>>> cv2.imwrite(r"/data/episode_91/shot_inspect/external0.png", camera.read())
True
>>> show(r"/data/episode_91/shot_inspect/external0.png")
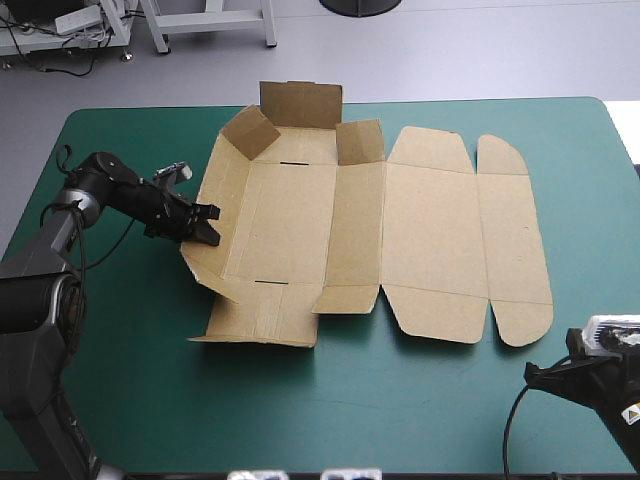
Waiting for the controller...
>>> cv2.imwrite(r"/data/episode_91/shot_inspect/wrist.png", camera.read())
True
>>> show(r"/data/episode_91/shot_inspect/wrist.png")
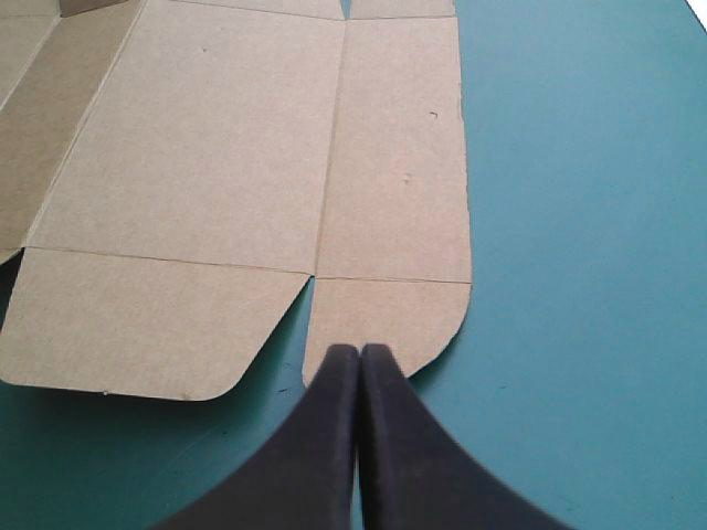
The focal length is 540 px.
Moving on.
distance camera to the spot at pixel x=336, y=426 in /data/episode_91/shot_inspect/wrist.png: 84 millimeters
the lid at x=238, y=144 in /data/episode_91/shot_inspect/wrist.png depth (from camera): 416 millimeters
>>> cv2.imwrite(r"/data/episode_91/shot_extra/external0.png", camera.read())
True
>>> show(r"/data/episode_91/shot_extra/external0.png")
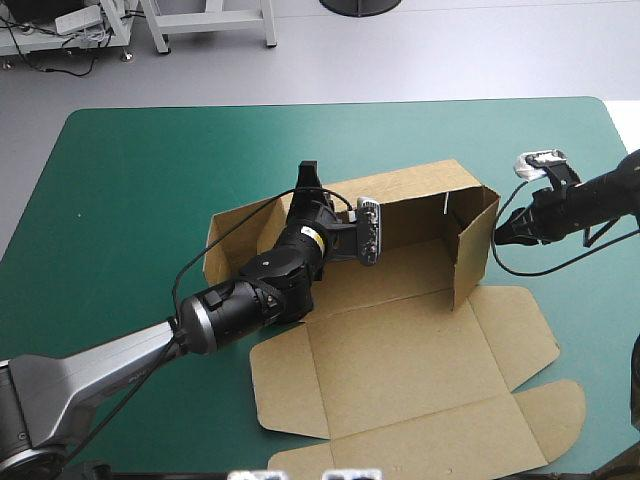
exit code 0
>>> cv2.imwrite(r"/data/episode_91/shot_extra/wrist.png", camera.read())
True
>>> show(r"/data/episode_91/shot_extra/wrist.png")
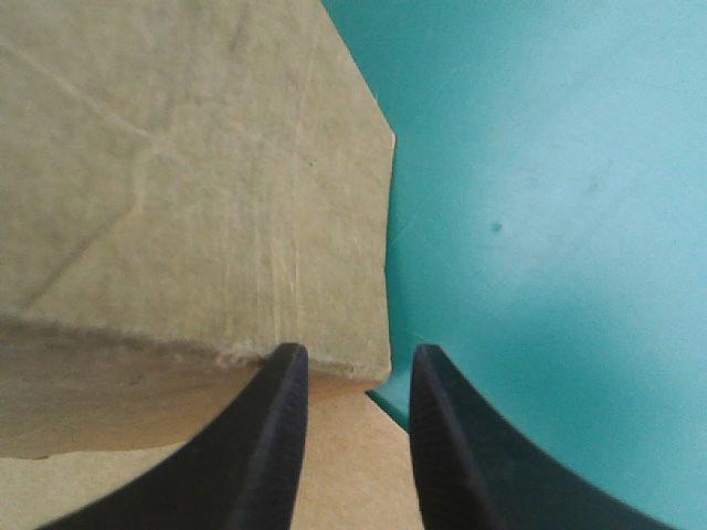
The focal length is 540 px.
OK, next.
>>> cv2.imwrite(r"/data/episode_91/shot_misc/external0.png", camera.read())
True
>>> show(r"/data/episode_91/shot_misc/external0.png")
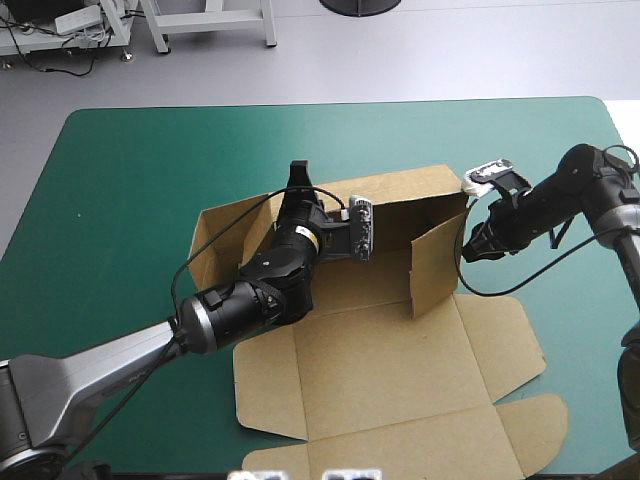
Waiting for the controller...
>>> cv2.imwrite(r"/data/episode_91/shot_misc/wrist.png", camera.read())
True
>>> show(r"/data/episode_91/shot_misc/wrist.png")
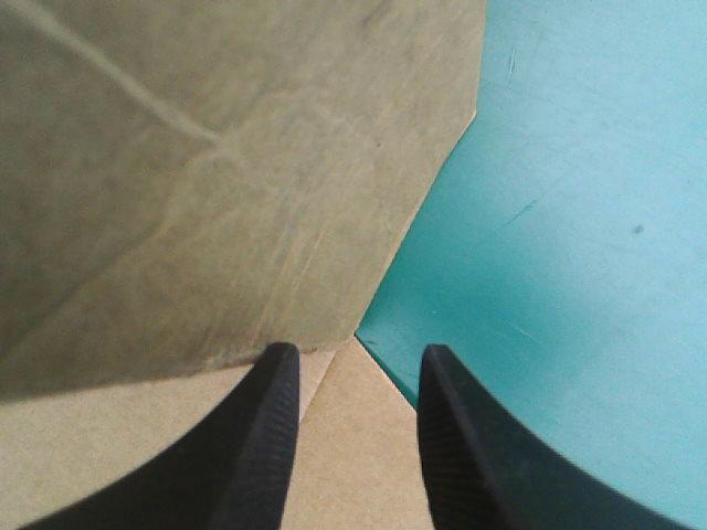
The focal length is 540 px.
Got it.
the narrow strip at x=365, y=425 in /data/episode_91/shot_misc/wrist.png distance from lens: 221 millimeters
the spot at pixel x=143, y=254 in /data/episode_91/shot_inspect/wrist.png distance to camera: 354 millimeters
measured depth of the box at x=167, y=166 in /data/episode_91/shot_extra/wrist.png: 101 millimeters
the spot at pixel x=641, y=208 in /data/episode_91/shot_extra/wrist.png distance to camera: 202 millimeters
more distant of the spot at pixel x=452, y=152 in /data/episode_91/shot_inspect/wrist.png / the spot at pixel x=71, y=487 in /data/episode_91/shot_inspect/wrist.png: the spot at pixel x=452, y=152 in /data/episode_91/shot_inspect/wrist.png
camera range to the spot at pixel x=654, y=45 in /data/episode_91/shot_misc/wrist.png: 193 millimeters
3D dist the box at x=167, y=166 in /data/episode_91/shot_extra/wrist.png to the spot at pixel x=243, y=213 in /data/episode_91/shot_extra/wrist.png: 24 millimeters
